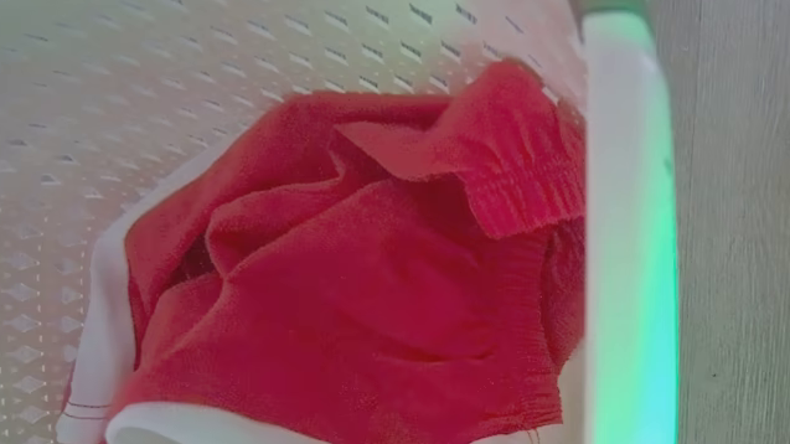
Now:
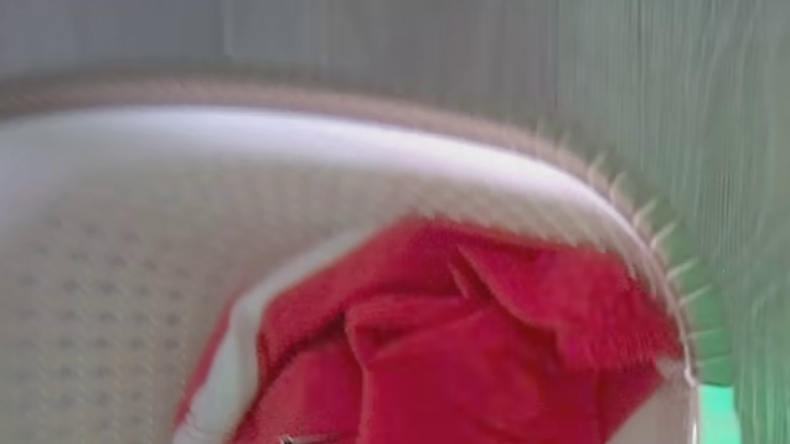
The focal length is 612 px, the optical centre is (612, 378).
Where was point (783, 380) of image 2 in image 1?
out of view
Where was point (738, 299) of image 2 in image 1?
out of view
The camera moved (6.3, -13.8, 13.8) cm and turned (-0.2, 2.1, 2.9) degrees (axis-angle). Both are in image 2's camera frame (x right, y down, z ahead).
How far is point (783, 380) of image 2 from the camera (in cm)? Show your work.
Match in image 1: out of view, so can't triangulate
Estimated depth ≈ 28.8 cm
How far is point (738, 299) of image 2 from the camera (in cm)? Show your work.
Match in image 1: out of view, so can't triangulate
Estimated depth ≈ 28.9 cm
